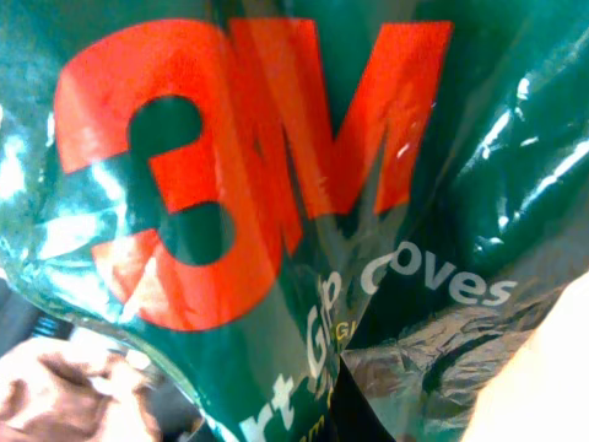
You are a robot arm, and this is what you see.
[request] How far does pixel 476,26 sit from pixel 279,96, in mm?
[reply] Around 34 mm, point to point.
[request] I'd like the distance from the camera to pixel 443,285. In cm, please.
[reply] 9.0 cm or so.
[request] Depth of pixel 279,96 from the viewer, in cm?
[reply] It's about 6.0 cm away.
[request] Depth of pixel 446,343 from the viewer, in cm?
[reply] I'd say 10.0 cm.
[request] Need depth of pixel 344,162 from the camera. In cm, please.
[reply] Around 7.0 cm.
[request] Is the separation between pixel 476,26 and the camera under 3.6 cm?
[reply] no
